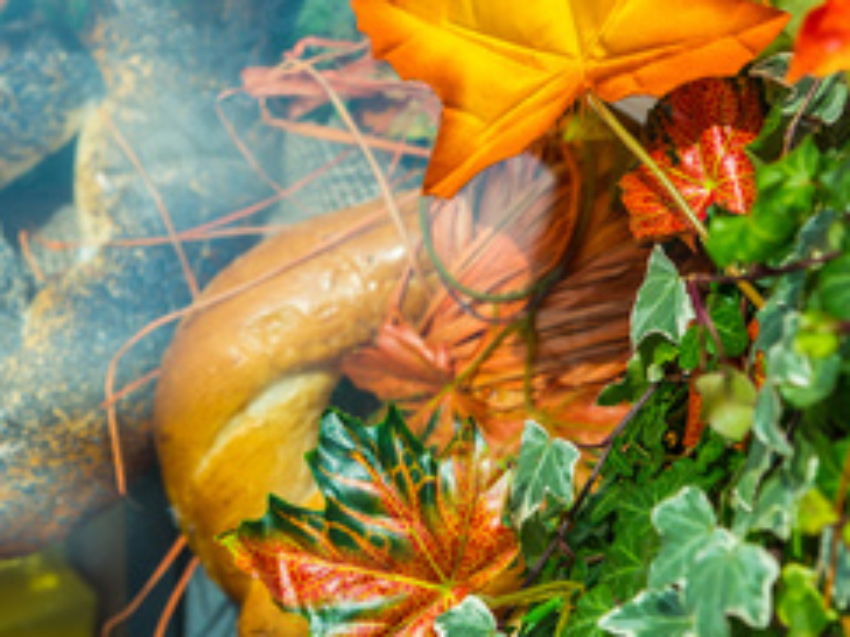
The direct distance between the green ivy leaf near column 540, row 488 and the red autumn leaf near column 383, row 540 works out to 4.9 centimeters.
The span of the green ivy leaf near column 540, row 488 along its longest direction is 3.6 centimeters.
